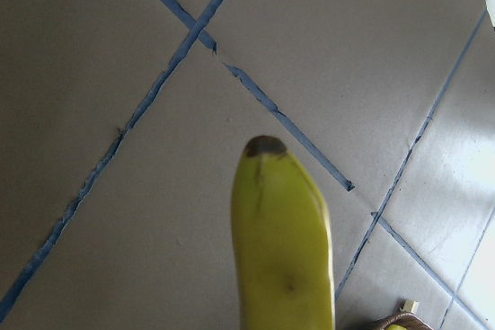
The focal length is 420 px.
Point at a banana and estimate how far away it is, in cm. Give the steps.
Position in the image: (278, 210)
Opposite edges: (234, 253), (329, 248)
Span in the image = √((329 − 234)² + (253 − 248)²) = 95 px
Actual span ≈ 3.4 cm
Distance from the camera = focal length × actual span / span in the image = 420 × 3.4 / 95 = 15.0 cm
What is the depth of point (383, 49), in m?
0.53
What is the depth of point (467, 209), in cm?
80.7
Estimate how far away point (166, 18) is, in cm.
34.0
